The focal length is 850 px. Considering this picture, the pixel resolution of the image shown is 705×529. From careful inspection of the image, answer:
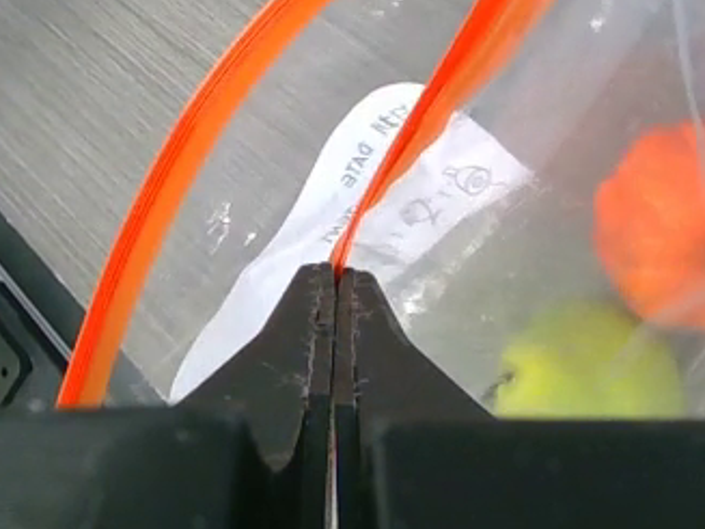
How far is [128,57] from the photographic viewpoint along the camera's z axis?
501 mm

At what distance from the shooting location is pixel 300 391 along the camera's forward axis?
90 mm

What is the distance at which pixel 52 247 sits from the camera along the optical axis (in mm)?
527

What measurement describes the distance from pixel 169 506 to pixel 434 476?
1.1cm

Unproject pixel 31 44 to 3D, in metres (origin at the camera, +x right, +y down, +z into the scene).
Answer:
(-0.210, -0.144, 0.540)

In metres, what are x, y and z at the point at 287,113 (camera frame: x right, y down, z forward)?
(-0.035, -0.081, 0.448)

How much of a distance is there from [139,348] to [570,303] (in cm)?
25.7

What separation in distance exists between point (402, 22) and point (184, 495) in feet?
1.33

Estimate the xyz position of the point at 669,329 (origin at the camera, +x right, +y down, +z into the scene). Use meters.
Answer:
(0.129, 0.026, 0.346)

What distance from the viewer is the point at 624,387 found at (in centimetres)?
35.1

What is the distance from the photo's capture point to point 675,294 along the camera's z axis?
0.34 metres

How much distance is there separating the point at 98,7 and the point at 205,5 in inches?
3.31

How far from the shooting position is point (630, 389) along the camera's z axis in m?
0.35

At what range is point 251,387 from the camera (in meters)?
0.09

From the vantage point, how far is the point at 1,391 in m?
0.53

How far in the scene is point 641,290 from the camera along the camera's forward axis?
0.34 m

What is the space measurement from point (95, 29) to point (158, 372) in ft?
0.70

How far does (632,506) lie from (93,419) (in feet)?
0.07
